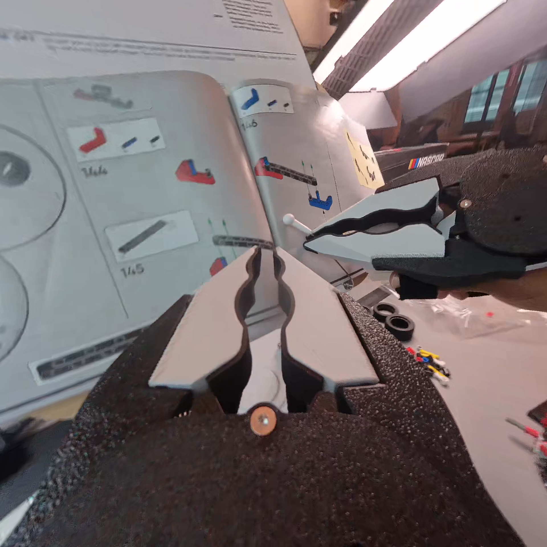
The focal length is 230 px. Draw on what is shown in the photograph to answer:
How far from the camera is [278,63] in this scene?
0.233 meters

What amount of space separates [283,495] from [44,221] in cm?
18.4

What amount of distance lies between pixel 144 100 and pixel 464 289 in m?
0.248

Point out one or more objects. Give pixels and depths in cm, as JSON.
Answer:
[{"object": "grey tabletop", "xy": [488, 414], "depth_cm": 26.3}]

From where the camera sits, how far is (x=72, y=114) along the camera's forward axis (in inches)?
5.67

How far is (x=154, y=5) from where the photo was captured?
7.40 inches

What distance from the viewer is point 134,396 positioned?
60 mm

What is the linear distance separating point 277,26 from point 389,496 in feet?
1.168

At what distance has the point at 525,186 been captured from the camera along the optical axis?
4.99 inches

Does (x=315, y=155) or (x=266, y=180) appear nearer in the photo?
(x=266, y=180)

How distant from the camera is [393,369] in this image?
6.7 cm

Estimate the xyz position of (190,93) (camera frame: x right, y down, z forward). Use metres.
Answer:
(-0.061, -0.132, 0.168)

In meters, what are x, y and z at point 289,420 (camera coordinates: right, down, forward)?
(0.004, 0.033, 0.051)

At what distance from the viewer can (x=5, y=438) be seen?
26.8 cm

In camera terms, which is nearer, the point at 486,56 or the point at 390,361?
the point at 390,361

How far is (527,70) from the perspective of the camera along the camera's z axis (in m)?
3.938

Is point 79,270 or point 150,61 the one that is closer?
point 79,270

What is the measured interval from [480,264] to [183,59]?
264mm
